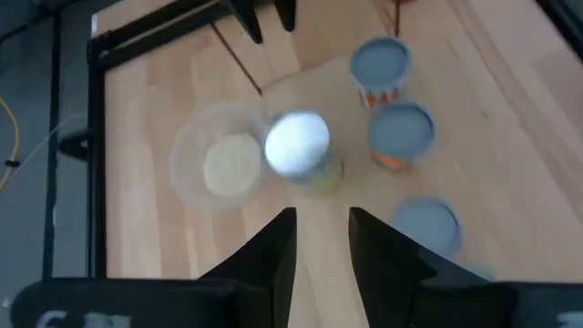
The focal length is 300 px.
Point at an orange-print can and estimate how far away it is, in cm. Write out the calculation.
Pixel: (381, 60)
Endpoints: (354, 81), (411, 62)
Size in pixels = √((411 − 354)² + (81 − 62)²) = 60 px
Real size ≈ 6.1 cm
Distance from the camera = focal length × real size ÷ size in pixels = 300 × 6.1 ÷ 60 = 30.5 cm
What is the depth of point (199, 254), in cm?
42.1
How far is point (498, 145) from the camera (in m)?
0.353
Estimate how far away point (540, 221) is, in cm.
31.9
